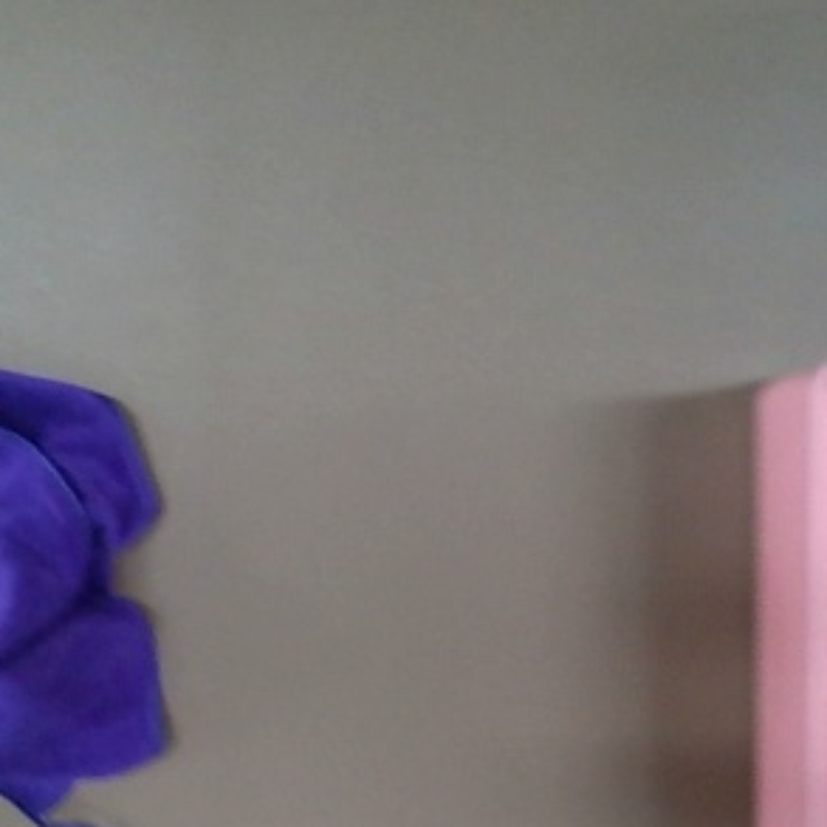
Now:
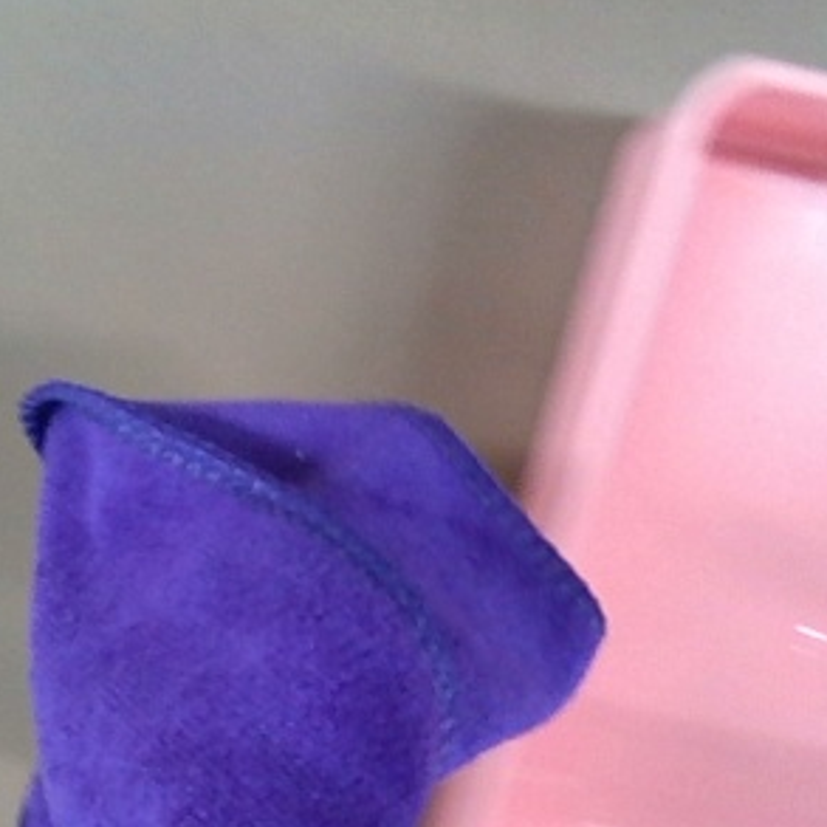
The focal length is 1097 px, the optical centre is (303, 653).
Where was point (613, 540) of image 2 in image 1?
out of view
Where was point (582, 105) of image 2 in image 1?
[721, 385]
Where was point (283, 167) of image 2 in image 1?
[534, 477]
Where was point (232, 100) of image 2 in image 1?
[492, 447]
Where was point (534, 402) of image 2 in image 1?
[746, 577]
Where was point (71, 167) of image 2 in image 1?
[395, 516]
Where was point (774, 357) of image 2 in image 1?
out of view
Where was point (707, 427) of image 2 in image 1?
out of view
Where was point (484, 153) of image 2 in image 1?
[665, 431]
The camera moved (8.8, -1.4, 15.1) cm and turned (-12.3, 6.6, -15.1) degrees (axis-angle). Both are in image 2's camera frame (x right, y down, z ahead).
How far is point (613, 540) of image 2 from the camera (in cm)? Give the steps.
Same point in image 1: out of view, so can't triangulate
Estimated depth ≈ 37.8 cm
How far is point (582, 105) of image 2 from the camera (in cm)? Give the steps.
Same point in image 1: (721, 385)
Lens distortion: small
Without the rotation = (721, 385) rotated by (12.3, -6.6, 15.1) degrees = (692, 247)
Disparity in y = 247 − 105 = 142 px
Pixels from centre = 247 − 653 = -406 px
Depth = (focal length × move down − pixels from centre × move ahead) ÷ disparity = (1097 × (-1.4) − (-406) × 15.1) ÷ 142 = (-1535.8 − (-6130.6)) ÷ 142 = 4594.8 ÷ 142 = 32.4 cm
